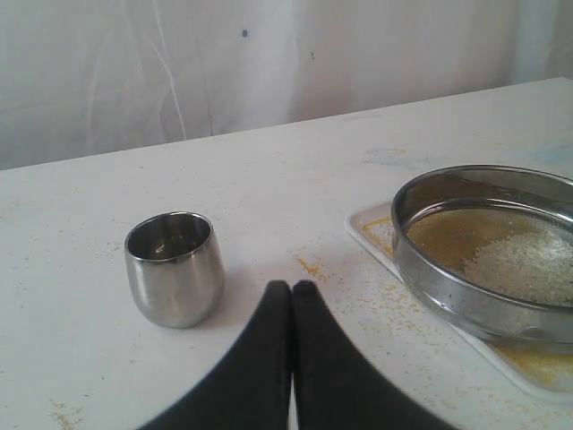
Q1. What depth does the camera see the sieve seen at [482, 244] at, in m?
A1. 0.424 m

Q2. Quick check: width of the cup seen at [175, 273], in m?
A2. 0.069 m

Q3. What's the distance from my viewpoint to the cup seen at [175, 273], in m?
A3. 0.322 m

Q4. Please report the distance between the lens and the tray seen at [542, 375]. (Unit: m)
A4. 0.300 m

